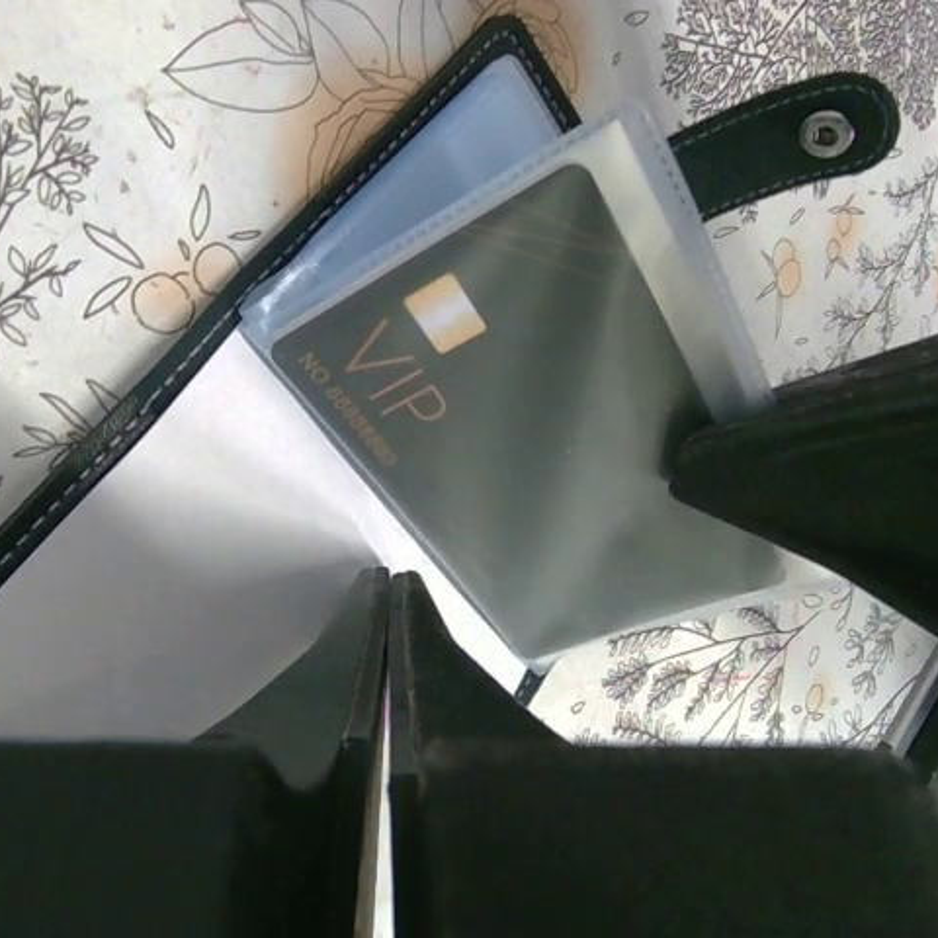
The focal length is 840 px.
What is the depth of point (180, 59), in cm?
12.5
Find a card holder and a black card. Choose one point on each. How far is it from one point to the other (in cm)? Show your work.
Card holder: pixel (747, 161), depth ≈ 14.8 cm
Black card: pixel (493, 380), depth ≈ 13.1 cm
Difference in the image plane ≈ 6.2 cm
Depth difference = 14.8 - 13.1 = 1.7 cm
Distance = √(difference in the image plane² + depth difference²) = √(6.2² + 1.7²) = 6.4 cm
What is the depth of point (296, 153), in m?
0.137
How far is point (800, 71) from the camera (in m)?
0.212
